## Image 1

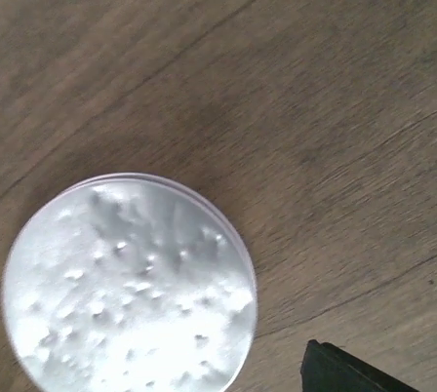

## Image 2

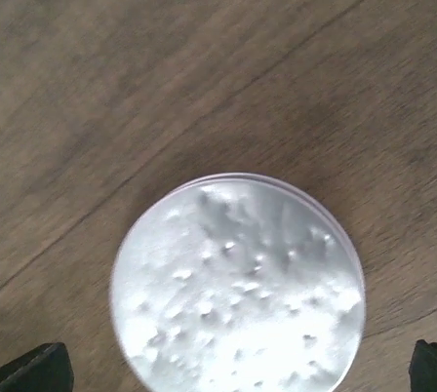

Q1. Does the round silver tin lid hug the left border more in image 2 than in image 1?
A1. no

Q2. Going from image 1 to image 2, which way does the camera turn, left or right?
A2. left

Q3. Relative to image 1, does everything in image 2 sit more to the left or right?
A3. right

